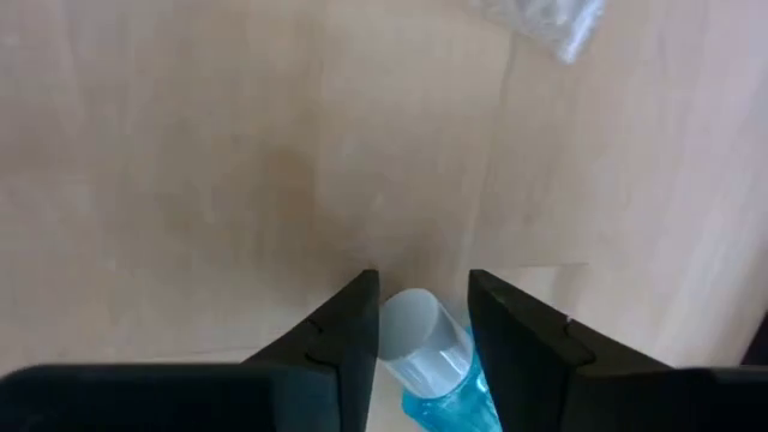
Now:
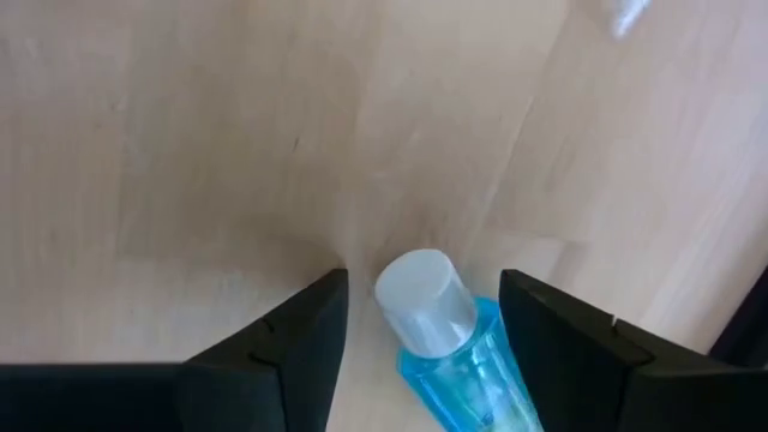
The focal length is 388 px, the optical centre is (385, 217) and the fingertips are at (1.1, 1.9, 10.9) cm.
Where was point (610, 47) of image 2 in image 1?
[563, 75]
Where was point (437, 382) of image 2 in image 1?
[440, 419]
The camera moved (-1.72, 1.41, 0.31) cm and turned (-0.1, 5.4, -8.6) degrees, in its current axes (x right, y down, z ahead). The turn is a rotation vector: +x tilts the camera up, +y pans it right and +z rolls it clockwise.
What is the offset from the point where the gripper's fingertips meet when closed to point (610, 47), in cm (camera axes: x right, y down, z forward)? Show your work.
Match in image 1: (563, 75)
Lens distortion: small
Without the rotation = (563, 75) rotated by (0.1, -5.4, 8.6) degrees = (539, 104)
Shift in x = 539 - 610 = -71 px
Pixels from centre = 539 - 385 = 154 px
Depth = (focal length · move right - pixels from centre · move ahead) / shift = (388 · (-1.72) - 154 · 0.31) / (-71) = (-667.36 - 47.74) / (-71) = -715.1 / (-71) = 10.1 cm
Right of the camera = (x - centre x) · depth / focal length = (610 - 385) · 10.1 / 388 = 5.9 cm
Down from the camera = (y - centre y) · depth / focal length = (47 - 217) · 10.1 / 388 = -4.4 cm
Offset = (right, down, depth) - fingertips = (5.9, -4.4, 10.1) - (1.1, 1.9, 10.9) = (4.8, -6.3, -0.8) cm
Would the fingertips close on that exact spot? no
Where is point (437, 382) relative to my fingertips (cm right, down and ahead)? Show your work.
Match in image 1: (440, 419)
Lens distortion: small
Without the rotation = (440, 419) rotated by (0.1, -5.4, 8.6) degrees = (373, 420)
Shift in x = 373 - 437 = -64 px
Pixels from centre = 373 - 385 = -12 px
Depth = (focal length · move right - pixels from centre · move ahead) / shift = (388 · (-1.72) - (-12) · 0.31) / (-64) = (-667.36 - (-3.72)) / (-64) = -663.64 / (-64) = 10.4 cm
Right of the camera = (x - centre x) · depth / focal length = (437 - 385) · 10.4 / 388 = 1.4 cm
Down from the camera = (y - centre y) · depth / focal length = (382 - 217) · 10.4 / 388 = 4.4 cm
Offset = (right, down, depth) - fingertips = (1.4, 4.4, 10.4) - (1.1, 1.9, 10.9) = (0.3, 2.5, -0.5) cm
Would the fingertips close on that exact spot? no
